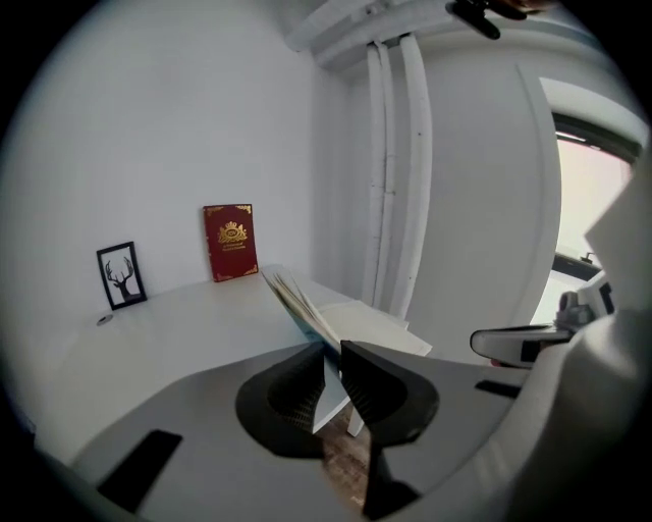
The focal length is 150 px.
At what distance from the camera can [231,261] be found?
1.700 ft

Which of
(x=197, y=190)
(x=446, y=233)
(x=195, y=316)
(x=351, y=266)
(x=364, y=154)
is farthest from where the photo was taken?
(x=351, y=266)

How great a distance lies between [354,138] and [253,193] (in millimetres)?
750

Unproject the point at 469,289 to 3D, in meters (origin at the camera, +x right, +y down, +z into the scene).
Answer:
(0.682, 0.126, 0.586)

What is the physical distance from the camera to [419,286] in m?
0.777

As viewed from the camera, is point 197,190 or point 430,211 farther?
point 430,211

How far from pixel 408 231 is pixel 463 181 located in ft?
1.237

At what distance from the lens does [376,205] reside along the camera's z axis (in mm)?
642

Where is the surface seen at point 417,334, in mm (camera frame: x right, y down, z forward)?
(553, 447, 828)

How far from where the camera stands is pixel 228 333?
0.269 meters

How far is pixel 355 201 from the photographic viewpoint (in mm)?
938

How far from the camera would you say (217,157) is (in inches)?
16.64

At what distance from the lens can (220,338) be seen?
25.2 cm

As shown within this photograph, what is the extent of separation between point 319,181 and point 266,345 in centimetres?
78.2

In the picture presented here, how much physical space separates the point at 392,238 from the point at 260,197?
0.591m

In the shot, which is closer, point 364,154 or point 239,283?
point 239,283

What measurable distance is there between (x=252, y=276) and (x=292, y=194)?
1.372ft

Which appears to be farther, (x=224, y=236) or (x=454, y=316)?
(x=454, y=316)

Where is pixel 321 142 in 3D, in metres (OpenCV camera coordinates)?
(-0.035, -0.654, 0.709)

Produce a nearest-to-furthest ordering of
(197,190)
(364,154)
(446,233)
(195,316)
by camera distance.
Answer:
(195,316) < (197,190) < (446,233) < (364,154)

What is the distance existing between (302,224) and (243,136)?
0.472 metres

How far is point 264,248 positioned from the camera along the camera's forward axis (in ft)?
2.119

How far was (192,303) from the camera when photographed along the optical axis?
35.7 cm
